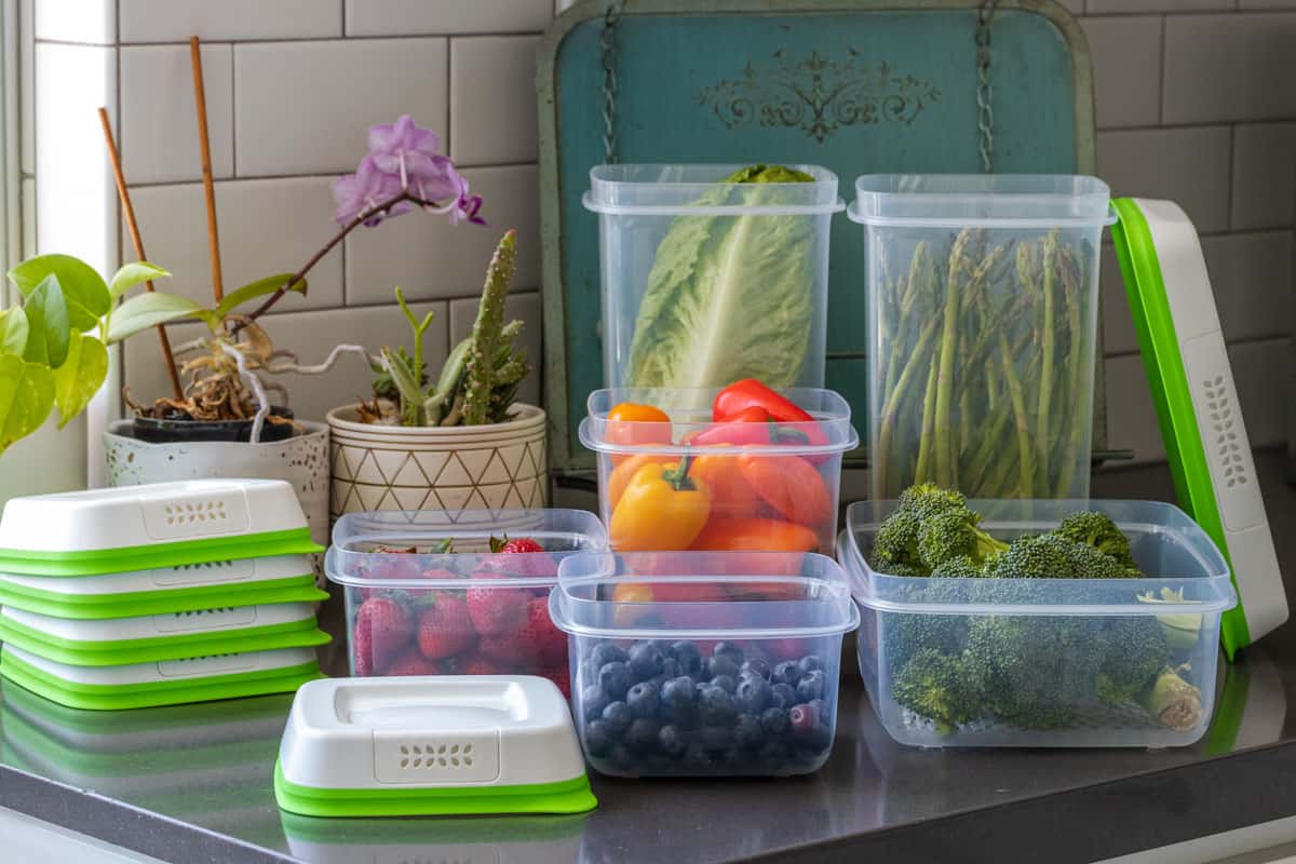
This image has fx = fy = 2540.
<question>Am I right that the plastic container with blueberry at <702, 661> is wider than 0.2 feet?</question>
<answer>yes</answer>
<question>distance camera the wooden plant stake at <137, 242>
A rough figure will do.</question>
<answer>6 feet</answer>
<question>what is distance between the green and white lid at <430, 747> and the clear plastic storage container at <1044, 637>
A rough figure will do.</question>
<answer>1 foot</answer>
